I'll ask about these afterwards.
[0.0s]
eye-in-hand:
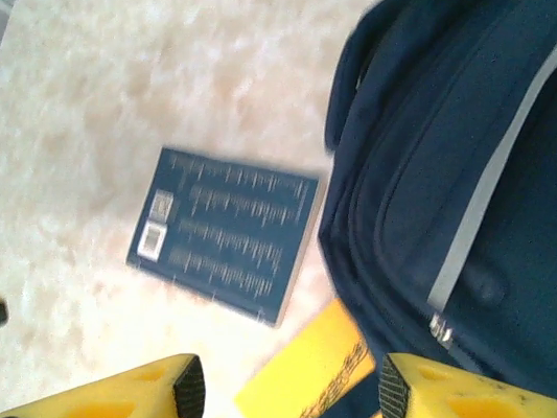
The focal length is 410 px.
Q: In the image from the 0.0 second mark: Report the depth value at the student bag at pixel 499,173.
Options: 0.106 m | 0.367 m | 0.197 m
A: 0.197 m
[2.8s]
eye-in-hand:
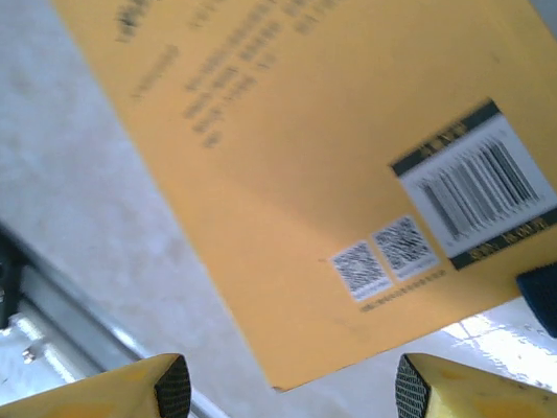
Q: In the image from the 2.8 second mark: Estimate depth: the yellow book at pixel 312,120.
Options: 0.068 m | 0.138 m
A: 0.138 m
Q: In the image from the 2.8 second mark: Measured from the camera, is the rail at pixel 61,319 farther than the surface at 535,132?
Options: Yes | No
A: Yes
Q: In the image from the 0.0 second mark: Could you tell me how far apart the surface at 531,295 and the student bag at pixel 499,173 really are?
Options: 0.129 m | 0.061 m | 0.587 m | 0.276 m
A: 0.061 m
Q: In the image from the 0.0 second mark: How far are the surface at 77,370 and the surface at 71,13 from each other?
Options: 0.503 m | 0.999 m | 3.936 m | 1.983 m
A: 0.503 m
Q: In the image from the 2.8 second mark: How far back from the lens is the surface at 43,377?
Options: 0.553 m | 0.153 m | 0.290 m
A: 0.290 m
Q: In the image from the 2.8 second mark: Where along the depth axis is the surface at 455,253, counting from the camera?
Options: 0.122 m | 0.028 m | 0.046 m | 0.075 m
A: 0.122 m
